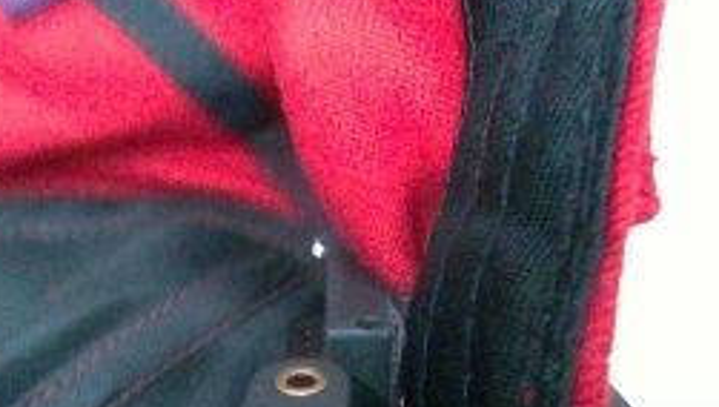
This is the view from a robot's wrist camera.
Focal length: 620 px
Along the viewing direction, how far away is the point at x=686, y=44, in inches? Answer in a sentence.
Along the camera's viewing axis, the point at x=686, y=44 is 9.6 in out.
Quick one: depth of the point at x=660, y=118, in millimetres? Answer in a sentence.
The point at x=660, y=118 appears at a camera distance of 219 mm.
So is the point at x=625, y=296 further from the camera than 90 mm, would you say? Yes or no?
yes
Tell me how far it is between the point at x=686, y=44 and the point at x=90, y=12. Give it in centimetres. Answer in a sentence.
The vector from the point at x=686, y=44 to the point at x=90, y=12 has a length of 21.2 cm.
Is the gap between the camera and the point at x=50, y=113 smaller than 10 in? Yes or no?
yes
